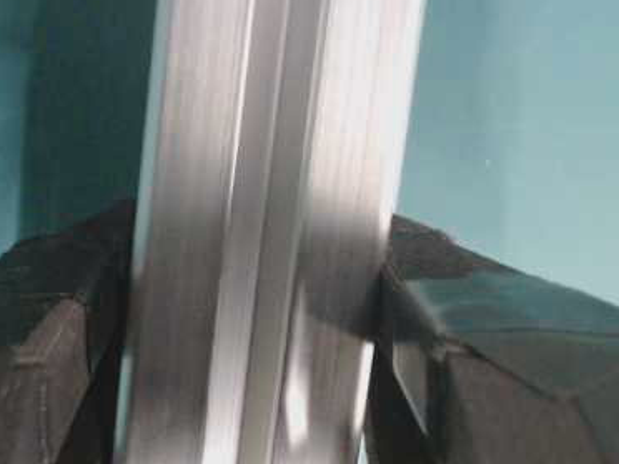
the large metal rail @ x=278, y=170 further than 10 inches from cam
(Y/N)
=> N.
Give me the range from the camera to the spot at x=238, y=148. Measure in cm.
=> 11.7 centimeters.
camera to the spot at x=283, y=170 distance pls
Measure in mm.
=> 118 millimeters.
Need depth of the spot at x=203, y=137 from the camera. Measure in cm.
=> 11.6 centimeters.
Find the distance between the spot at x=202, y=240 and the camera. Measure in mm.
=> 118 millimeters.
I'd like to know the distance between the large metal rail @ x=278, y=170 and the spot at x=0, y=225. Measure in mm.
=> 65 millimeters.
